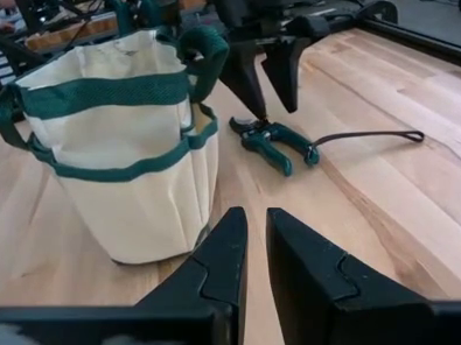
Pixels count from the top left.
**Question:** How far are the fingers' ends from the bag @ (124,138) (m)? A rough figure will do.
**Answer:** approx. 0.15 metres

